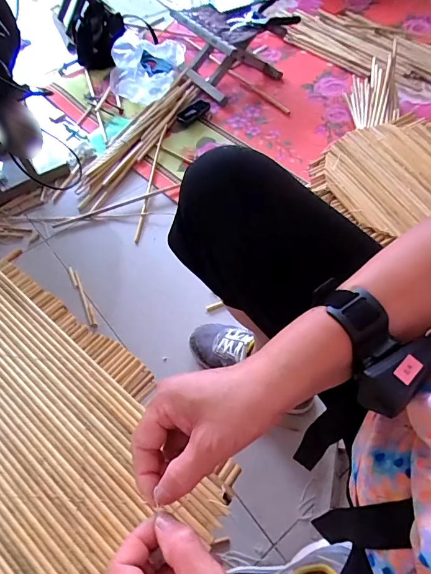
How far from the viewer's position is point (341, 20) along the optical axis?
1.31m

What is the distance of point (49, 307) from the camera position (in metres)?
0.56

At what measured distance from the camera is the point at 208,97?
1.15 m

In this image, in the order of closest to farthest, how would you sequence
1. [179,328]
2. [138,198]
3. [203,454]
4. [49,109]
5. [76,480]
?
[203,454], [76,480], [179,328], [138,198], [49,109]

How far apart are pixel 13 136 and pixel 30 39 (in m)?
0.70

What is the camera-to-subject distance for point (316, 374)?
0.28 metres

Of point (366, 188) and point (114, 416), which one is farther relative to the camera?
point (366, 188)

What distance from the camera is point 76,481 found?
0.44m

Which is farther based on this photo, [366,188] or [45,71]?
[45,71]

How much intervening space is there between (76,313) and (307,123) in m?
0.83

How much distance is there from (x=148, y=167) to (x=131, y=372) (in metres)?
0.69

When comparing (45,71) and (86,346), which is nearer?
(86,346)

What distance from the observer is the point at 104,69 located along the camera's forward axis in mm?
1186

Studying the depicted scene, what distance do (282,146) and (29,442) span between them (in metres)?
0.92

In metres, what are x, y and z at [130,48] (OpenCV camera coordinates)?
(-0.223, -0.629, 1.023)

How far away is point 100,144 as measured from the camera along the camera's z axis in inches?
42.45

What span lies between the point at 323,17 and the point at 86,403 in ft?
4.72

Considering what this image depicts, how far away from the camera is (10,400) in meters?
0.49

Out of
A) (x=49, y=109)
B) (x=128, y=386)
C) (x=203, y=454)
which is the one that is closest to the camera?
(x=203, y=454)

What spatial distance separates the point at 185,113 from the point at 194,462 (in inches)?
41.65

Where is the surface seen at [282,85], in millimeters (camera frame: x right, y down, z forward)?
(207, -620, 1194)

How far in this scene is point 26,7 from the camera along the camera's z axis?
1.50 meters

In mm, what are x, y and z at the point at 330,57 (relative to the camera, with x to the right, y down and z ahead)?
(367, -736, 1243)
